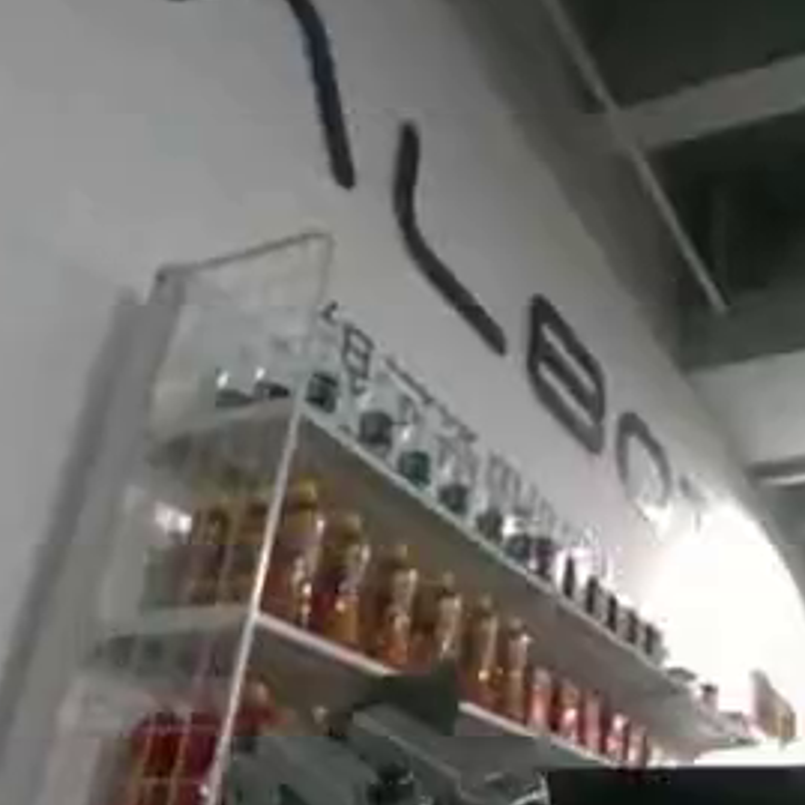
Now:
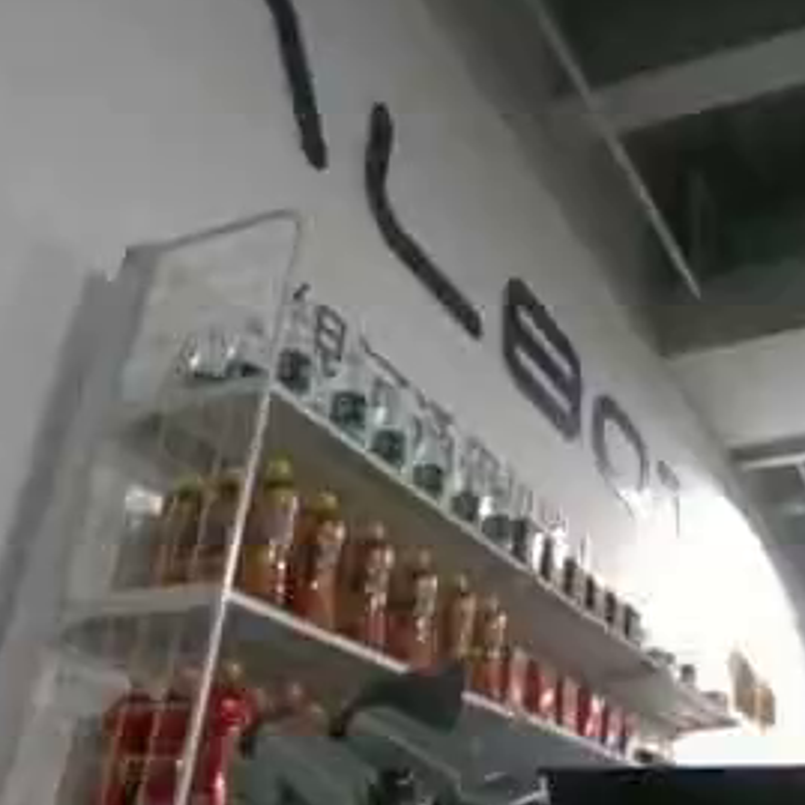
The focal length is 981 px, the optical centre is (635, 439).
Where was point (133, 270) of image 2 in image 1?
[164, 293]
